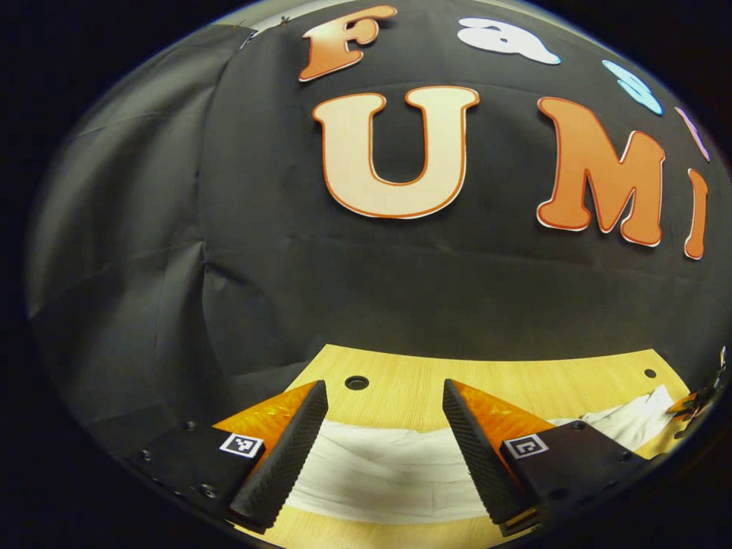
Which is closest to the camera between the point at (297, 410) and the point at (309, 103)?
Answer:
The point at (297, 410).
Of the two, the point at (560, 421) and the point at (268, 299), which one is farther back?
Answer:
The point at (268, 299).
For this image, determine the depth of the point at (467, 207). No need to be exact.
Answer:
38 centimetres.
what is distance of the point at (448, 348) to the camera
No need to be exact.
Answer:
52 centimetres.
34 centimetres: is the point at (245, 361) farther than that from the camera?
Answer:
Yes.
